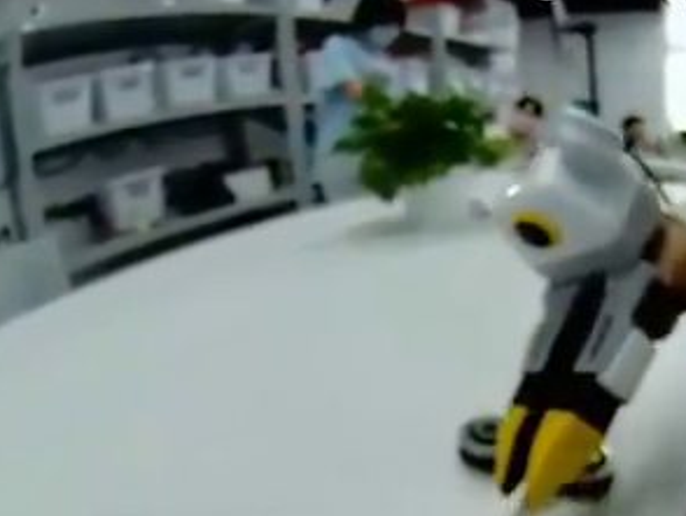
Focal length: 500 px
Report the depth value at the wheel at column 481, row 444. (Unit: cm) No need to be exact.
Approx. 28 cm

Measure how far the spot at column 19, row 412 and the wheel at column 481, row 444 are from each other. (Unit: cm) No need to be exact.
Approx. 51 cm

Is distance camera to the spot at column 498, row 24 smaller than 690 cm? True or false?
True

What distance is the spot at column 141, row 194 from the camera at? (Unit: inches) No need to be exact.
Approx. 93 in

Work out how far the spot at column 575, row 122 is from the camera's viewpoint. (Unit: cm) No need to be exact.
Approx. 22 cm

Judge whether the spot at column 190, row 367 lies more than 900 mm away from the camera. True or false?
False

